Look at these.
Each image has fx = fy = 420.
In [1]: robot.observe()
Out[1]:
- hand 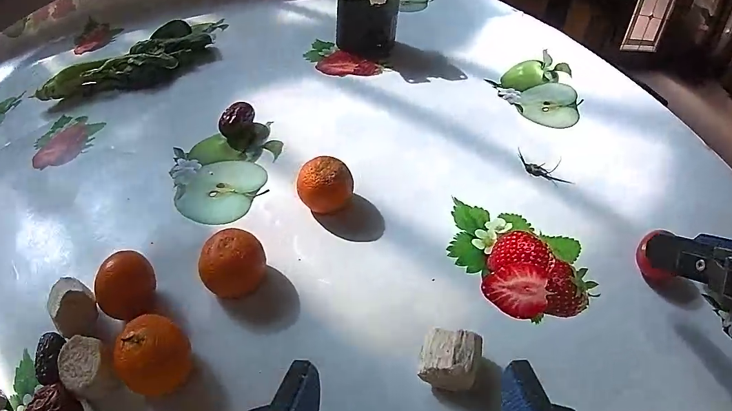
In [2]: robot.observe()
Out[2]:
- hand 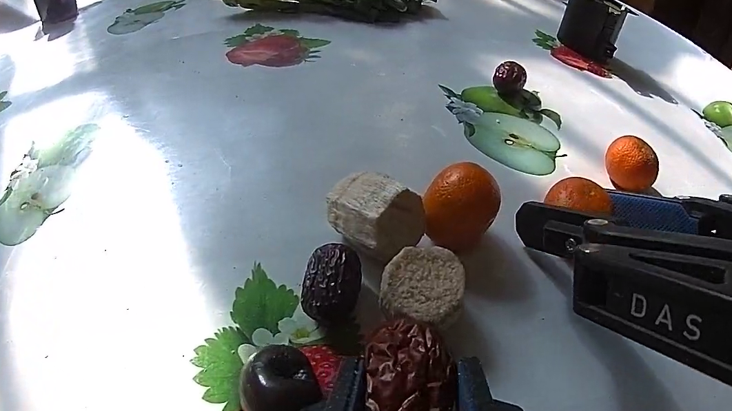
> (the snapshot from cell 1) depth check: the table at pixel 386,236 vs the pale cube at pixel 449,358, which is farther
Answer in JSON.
{"value": "table"}
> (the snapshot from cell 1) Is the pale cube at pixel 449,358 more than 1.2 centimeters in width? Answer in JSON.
{"value": true}
